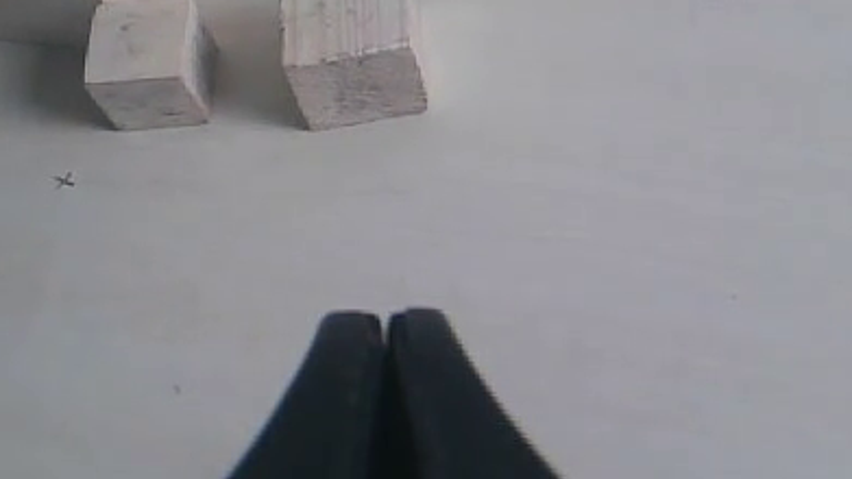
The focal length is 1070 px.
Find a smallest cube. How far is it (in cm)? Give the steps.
Pixel: (149, 68)
Edges: (86, 64), (214, 64)
Size in pixels = 214 − 86 = 128 px
Physical size ≈ 5.1 cm
Distance from the camera = focal length × physical size ÷ size in pixels = 1070 × 5.1 ÷ 128 = 42.6 cm
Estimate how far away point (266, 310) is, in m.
0.396
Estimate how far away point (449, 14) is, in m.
0.446
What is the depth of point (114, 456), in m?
0.380
